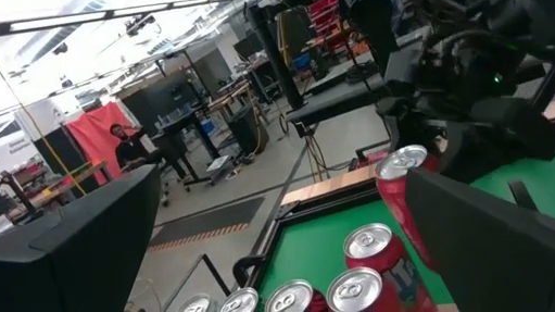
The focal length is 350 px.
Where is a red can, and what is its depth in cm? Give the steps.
Location: (375, 247)
Edges: (350, 234), (428, 292)
Size in the image = √((428 − 350)² + (292 − 234)²) = 97 px
Real size ≈ 10.0 cm
Distance from the camera = focal length × real size ÷ size in the image = 350 × 10.0 ÷ 97 = 36.1 cm
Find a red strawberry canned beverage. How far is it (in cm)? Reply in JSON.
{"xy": [295, 290], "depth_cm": 35.6}
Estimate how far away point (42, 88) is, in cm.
462.2
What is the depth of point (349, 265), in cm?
36.6
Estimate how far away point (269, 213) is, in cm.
297.8
